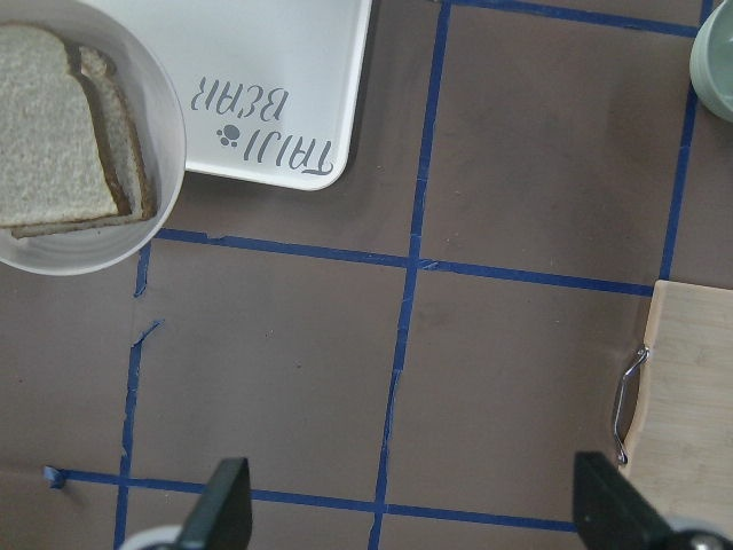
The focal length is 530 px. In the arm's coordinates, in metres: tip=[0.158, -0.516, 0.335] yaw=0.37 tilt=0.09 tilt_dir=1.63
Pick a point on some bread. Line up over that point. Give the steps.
Bread: at (57, 166)
Spot straight below the gripper: (373, 327)
Gap right in the image: about -0.202 m
Gap up in the image: about 0.124 m
Image right, in the arm's axes = (cos(yaw), sin(yaw)) = (cos(0.37), sin(0.37)) = (0.932, 0.362)
Image up, in the arm's axes = (-sin(yaw), cos(yaw)) = (-0.362, 0.932)
Move = gap right * image right + gap up * image up = -0.202 * (0.932, 0.362) + 0.124 * (-0.362, 0.932) = (-0.233, 0.042) m
Goal = tip + move = (0.158, -0.516) + (-0.233, 0.042) = (-0.075, -0.474) m
Distance to move = sqrt((-0.233)^2 + 0.042^2) = 0.237 m
Lined up before moving (within 0.02 m)? 0.237 >= 0.02, so no
